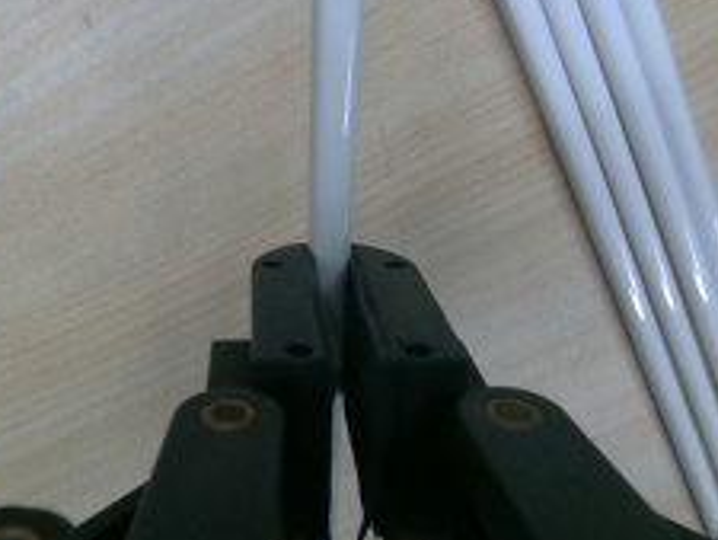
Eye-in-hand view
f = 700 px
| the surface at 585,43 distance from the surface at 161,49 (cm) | 8 |
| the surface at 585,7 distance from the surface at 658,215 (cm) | 4 |
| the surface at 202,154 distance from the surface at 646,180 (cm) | 9 |
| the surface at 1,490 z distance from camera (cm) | 15 |
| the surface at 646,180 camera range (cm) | 15 |
